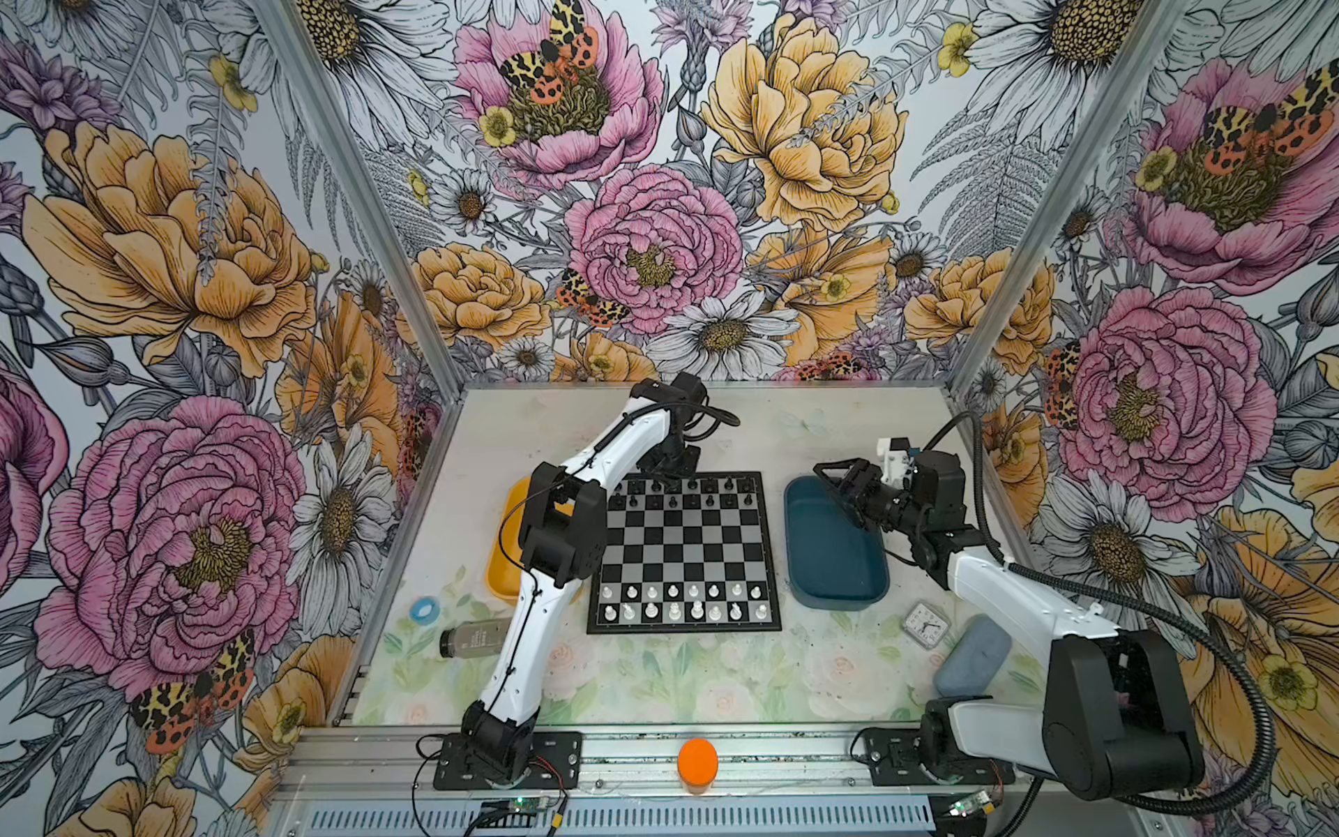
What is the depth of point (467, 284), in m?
1.071
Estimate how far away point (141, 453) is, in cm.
55.2
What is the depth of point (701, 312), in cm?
111.9
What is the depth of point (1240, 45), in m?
0.641
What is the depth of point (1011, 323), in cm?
108.7
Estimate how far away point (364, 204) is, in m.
0.904
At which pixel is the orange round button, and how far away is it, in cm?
(697, 761), 67.0 cm
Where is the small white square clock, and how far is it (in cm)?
(924, 623), 86.3 cm
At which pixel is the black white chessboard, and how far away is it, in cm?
(681, 552), 94.7 cm
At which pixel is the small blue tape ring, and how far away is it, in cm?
(425, 610), 89.9 cm
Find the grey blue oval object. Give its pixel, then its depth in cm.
(973, 662), 81.2 cm
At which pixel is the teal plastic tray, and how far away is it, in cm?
(836, 561), 93.2 cm
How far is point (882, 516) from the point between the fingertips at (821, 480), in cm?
13.2
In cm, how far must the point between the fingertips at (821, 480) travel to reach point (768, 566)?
18.4
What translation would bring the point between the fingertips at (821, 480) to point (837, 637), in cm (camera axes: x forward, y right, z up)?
0.0, 2.6, -25.7
